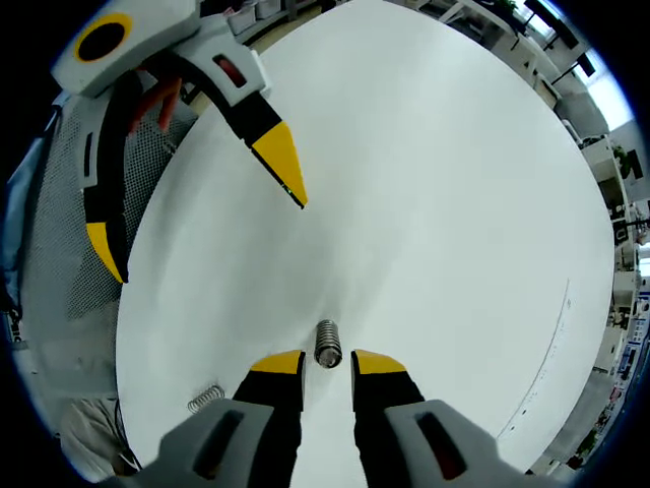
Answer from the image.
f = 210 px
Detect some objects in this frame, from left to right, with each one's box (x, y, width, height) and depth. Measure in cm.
1. metal spring: [187, 383, 37, 30], 15.2 cm
2. metal spring: [314, 319, 28, 50], 10.9 cm

